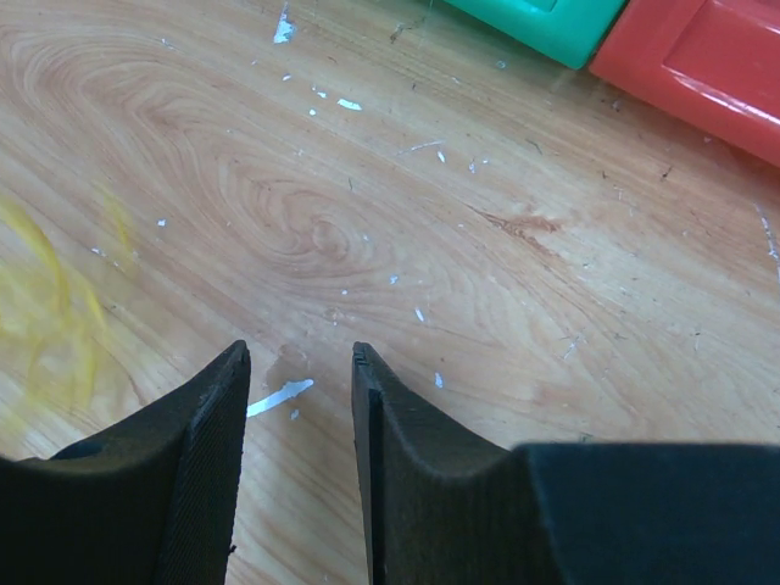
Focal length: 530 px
Is the red plastic bin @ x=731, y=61 positioned to the left or right of the gripper in this frame? Answer: Right
How far does the camera sit from the red plastic bin? Answer: 5.1 in
